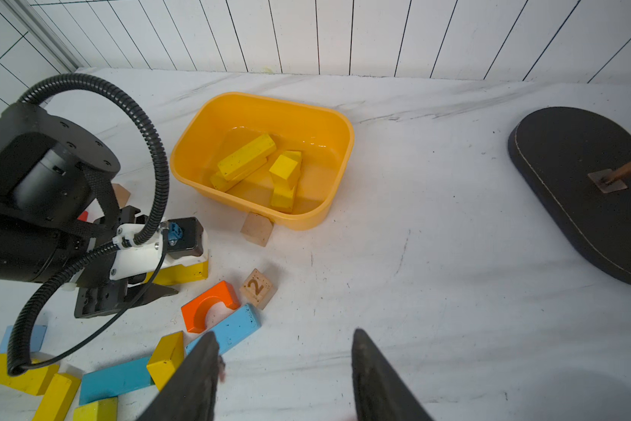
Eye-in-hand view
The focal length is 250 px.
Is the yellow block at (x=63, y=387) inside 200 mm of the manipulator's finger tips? no
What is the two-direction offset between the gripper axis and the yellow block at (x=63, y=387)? left: 262 mm / down: 235 mm
